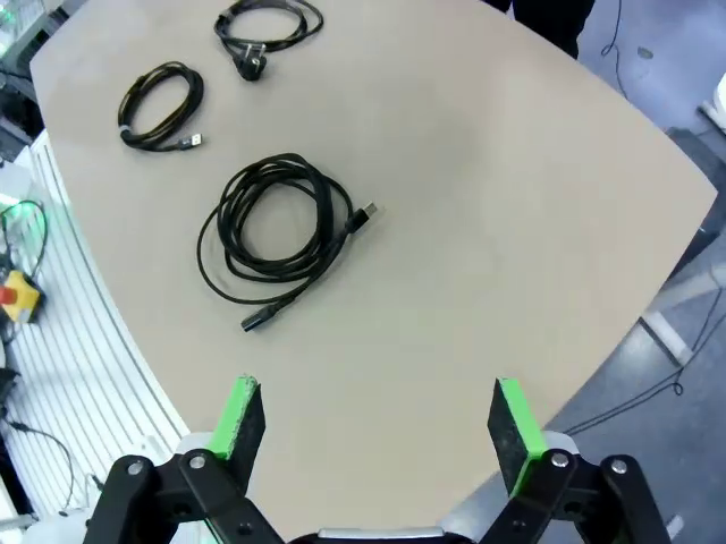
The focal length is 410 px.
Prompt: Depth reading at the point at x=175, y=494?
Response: 9.3 cm

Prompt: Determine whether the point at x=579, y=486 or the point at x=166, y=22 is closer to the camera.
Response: the point at x=579, y=486

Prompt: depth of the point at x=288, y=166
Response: 39.7 cm

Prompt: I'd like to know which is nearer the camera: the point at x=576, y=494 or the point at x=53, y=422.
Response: the point at x=576, y=494

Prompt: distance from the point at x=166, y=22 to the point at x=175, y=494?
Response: 72.7 cm

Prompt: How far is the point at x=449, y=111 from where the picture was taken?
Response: 40.8 cm

